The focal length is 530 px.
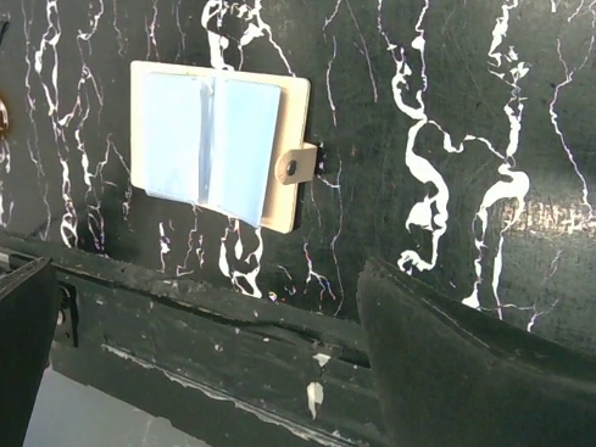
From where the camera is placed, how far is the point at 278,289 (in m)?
0.39

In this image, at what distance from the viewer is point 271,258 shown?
15.19 inches

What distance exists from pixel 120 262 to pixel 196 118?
177 millimetres

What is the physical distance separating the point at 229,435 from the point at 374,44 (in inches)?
12.91

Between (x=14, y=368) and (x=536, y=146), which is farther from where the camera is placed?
(x=536, y=146)

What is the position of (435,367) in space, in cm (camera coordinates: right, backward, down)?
(2.5, -10.3, 2.6)

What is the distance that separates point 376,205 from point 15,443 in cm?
25.8

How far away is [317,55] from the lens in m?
0.33

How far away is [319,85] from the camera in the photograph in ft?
1.10

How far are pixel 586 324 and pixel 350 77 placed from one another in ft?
0.60

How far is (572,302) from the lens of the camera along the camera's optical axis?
297mm

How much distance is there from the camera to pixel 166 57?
1.284 feet

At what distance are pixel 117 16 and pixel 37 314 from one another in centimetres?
35.4

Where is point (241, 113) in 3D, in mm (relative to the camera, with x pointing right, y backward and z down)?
(-39, -356, -75)

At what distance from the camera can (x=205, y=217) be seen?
0.41 metres

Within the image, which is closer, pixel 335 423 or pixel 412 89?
pixel 412 89

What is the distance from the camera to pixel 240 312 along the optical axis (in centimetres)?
41.7

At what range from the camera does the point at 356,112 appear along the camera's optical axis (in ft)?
1.08

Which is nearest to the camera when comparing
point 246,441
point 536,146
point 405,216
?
point 536,146

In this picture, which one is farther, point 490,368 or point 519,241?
point 519,241

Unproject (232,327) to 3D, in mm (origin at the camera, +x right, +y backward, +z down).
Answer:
(-54, -425, 83)

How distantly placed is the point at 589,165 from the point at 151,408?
0.41m

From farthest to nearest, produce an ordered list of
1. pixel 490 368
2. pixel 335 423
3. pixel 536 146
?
1. pixel 335 423
2. pixel 536 146
3. pixel 490 368
